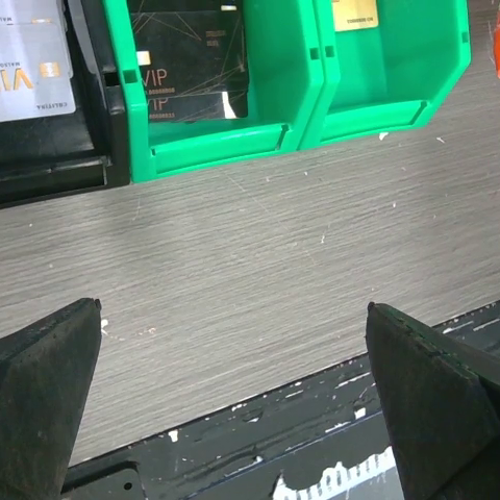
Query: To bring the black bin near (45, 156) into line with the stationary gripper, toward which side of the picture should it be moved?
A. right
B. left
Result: A
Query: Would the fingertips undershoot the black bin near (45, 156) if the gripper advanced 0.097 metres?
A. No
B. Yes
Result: B
